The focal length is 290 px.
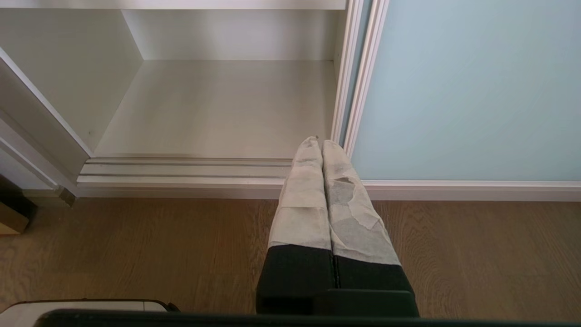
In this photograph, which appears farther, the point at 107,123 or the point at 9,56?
the point at 107,123

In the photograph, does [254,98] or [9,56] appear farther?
[254,98]

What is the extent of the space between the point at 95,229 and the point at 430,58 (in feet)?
3.12

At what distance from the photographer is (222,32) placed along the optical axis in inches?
43.21

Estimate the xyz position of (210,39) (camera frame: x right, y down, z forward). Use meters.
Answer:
(-0.318, -0.478, 1.117)

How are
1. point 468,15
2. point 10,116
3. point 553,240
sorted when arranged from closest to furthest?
point 468,15
point 10,116
point 553,240

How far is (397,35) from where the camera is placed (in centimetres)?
50.1

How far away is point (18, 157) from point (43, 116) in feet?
0.38

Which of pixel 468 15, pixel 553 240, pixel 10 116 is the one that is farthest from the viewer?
pixel 553 240

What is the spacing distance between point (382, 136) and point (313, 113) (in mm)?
361

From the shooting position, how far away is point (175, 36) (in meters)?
1.10

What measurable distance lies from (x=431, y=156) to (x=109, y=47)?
1053 mm

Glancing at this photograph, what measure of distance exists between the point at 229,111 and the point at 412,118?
61.2cm

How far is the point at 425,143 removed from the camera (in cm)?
73.7

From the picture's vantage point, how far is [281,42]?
1.14 meters

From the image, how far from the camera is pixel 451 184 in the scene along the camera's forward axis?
2.865 feet

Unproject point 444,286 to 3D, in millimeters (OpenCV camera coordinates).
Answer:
(402, 326, 774)

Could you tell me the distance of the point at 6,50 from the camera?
624mm

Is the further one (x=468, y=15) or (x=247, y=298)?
(x=247, y=298)

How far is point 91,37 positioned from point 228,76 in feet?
1.45

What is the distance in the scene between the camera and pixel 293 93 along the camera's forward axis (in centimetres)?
107.5

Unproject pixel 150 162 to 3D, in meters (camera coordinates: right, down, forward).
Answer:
(-0.434, -0.006, 0.885)

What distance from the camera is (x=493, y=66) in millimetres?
559
